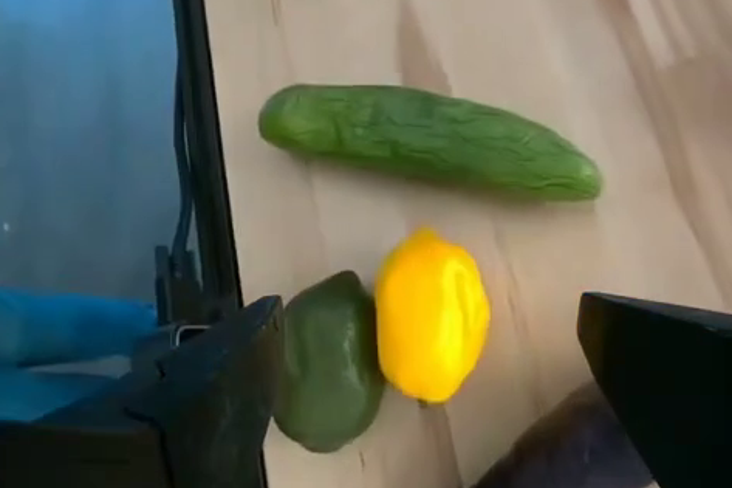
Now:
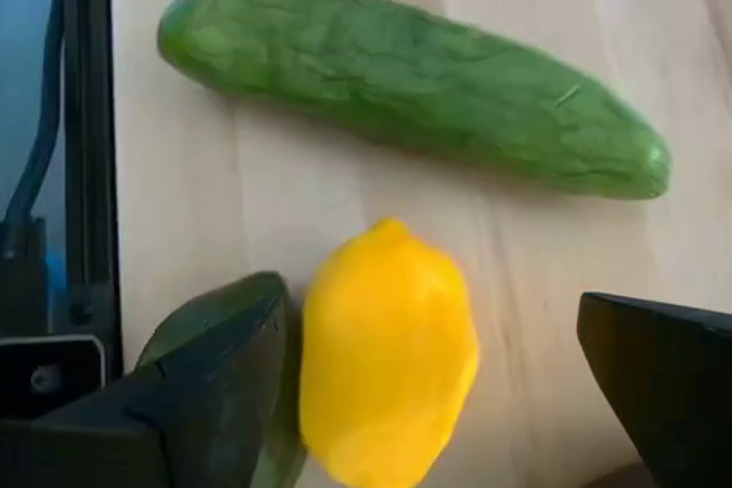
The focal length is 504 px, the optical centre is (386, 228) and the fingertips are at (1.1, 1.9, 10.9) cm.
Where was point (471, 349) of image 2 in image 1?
[485, 310]
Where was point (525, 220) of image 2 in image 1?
[512, 220]
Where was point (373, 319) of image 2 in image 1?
[420, 289]
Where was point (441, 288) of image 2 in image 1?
[462, 270]
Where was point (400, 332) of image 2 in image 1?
[438, 302]
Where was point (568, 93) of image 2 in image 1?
[527, 138]
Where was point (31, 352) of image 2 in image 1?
[202, 333]
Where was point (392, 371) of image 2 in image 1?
[434, 326]
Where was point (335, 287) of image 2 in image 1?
[393, 276]
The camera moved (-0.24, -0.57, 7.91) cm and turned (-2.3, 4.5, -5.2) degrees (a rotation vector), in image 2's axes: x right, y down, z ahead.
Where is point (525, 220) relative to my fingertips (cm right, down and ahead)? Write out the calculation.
In image 1: (512, 220)
Lens distortion: small
Corrected for the turn = (512, 220) rotated by (2.3, -4.5, 5.2) degrees = (472, 210)
Shift in x = 472 - 525 = -53 px
Pixels from centre = 472 - 386 = 86 px
Depth = (focal length × move right - pixels from centre × move ahead) / shift = (504 × (-0.24) - 86 × 7.91) / (-53) = (-120.96 - 680.26) / (-53) = -801.22 / (-53) = 15.1 cm
Right of the camera = (x - centre x) × depth / focal length = (525 - 386) × 15.1 / 504 = 4.2 cm
Down from the camera = (y - centre y) × depth / focal length = (220 - 228) × 15.1 / 504 = -0.2 cm
From the fingertips = (right, down, depth) - fingertips = (4.2, -0.2, 15.1) - (1.1, 1.9, 10.9) = (3.1, -2.1, 4.2) cm
Between the fingers? no
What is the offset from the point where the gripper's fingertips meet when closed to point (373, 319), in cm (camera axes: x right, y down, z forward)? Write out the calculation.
In image 1: (420, 289)
Lens distortion: small
Corrected for the turn = (420, 289) rotated by (2.3, -4.5, 5.2) degrees = (376, 270)
Shift in y = 270 - 319 = -49 px
Pixels from centre = 270 - 228 = 42 px
Depth = (focal length × move down - pixels from centre × move ahead) / shift = (504 × (-0.57) - 42 × 7.91) / (-49) = (-287.28 - 332.22) / (-49) = -619.5 / (-49) = 12.6 cm
Right of the camera = (x - centre x) × depth / focal length = (373 - 386) × 12.6 / 504 = -0.3 cm
Down from the camera = (y - centre y) × depth / focal length = (319 - 228) × 12.6 / 504 = 2.3 cm
From the fingertips = (right, down, depth) - fingertips = (-0.3, 2.3, 12.6) - (1.1, 1.9, 10.9) = (-1.4, 0.4, 1.7) cm
Between the fingers? maybe
